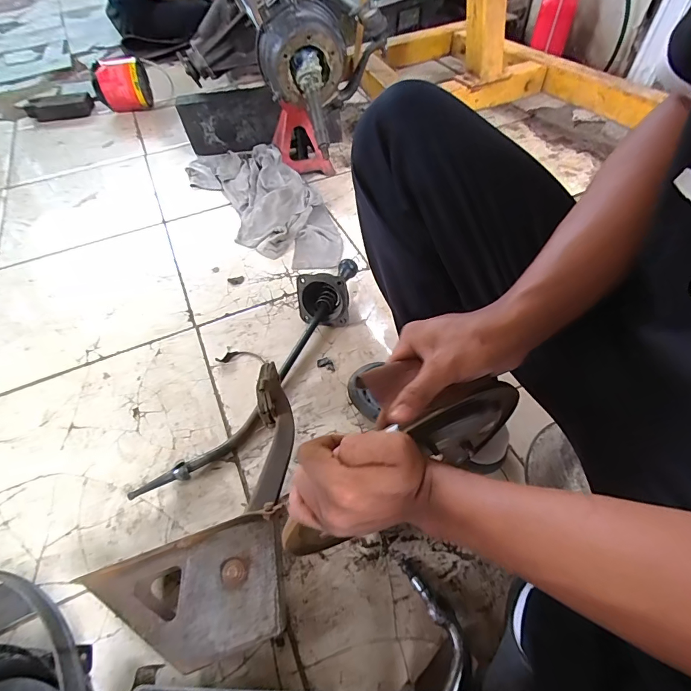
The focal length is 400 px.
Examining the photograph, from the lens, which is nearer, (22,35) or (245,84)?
(245,84)

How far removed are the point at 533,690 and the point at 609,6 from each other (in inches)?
64.26

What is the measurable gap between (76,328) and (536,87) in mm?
1270

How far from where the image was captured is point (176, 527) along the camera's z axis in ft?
1.863

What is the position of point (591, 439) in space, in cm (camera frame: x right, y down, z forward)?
(23.2, 8.8, 37.4)

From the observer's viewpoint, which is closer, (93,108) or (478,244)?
(478,244)

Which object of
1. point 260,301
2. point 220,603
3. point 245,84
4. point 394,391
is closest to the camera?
point 394,391

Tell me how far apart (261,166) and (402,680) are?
1.094m

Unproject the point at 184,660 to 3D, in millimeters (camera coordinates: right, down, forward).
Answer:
(-178, 348, 437)

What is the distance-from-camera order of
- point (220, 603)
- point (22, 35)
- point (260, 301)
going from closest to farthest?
point (220, 603)
point (260, 301)
point (22, 35)

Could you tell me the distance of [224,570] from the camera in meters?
0.481

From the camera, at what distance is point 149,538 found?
562 mm

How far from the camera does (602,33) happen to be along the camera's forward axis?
3.914 ft

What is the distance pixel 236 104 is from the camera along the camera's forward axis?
1.090 metres

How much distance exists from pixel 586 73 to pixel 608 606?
48.18 inches

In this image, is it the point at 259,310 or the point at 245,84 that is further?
the point at 245,84

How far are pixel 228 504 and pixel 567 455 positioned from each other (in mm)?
480

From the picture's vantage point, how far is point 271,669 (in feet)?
1.543

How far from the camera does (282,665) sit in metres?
0.474

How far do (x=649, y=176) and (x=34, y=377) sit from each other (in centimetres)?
92.3

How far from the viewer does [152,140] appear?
1.276 m

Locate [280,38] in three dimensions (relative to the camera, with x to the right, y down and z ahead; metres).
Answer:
(-0.126, -0.589, 0.761)

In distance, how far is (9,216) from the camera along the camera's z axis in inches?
40.26
